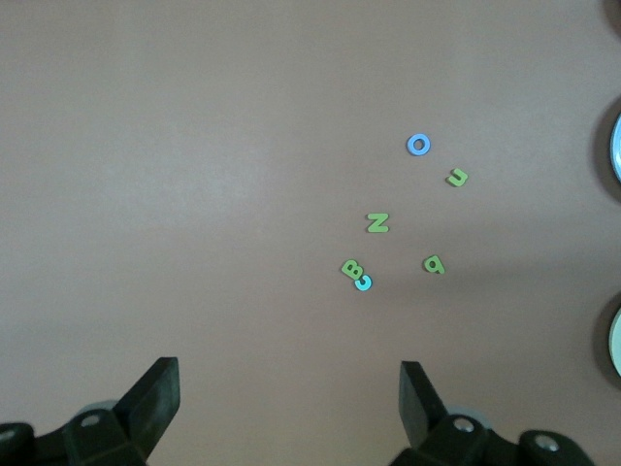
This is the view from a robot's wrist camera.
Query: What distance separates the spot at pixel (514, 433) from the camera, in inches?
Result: Around 24.8 in.
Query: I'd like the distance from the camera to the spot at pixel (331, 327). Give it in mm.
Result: Around 620 mm.
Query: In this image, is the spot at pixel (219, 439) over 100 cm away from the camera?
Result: No.
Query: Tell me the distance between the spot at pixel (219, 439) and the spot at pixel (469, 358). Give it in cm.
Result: Around 44.4 cm.
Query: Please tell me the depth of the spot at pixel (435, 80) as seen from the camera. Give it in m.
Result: Around 0.581 m.
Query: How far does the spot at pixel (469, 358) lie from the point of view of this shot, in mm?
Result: Around 620 mm.
